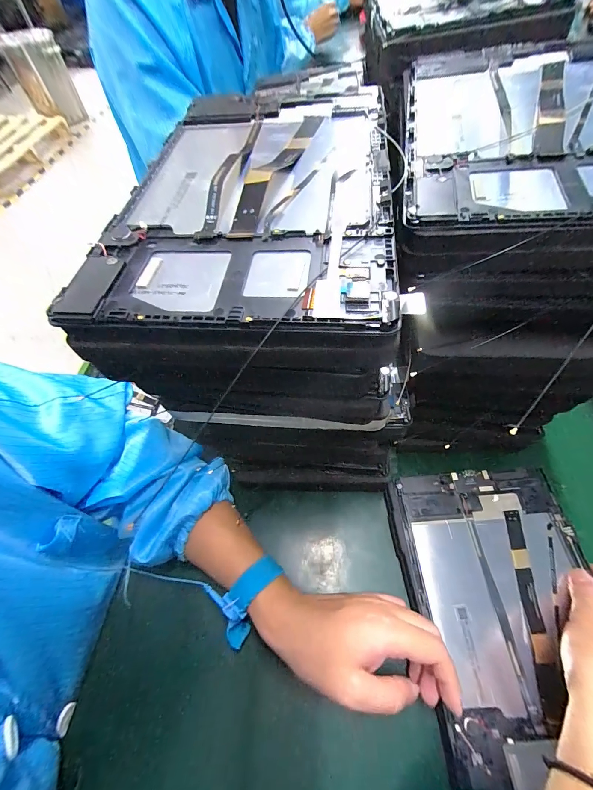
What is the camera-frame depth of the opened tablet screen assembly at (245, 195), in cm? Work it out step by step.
Edge pixels: (47, 311), (400, 309)
Actual size parallel to the image plane ≈ 20.6 cm
Apparent size = sqrt((400 - 47)^2 + (311 - 309)^2) = 353 px
Focal length ≈ 320 px
Depth = focal length * actual size / apparent size = 320 * 20.6 / 353 = 18.7 cm
